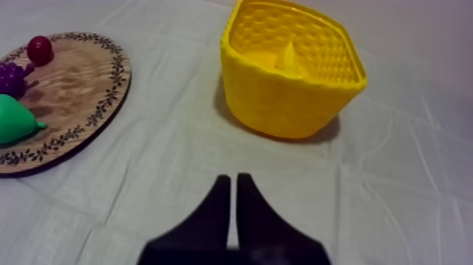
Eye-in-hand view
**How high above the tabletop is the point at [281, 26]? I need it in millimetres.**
61

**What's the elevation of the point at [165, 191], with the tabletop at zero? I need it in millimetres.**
0

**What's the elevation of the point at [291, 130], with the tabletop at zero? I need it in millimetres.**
22

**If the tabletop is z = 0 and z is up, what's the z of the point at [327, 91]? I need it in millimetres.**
100

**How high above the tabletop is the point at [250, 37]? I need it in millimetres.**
35

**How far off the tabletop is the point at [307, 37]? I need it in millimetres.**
56

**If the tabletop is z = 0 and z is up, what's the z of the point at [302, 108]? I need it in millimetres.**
66

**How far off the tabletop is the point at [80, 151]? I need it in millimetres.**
0

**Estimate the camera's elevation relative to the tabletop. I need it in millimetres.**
260

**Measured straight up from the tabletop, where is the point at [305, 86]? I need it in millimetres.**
101

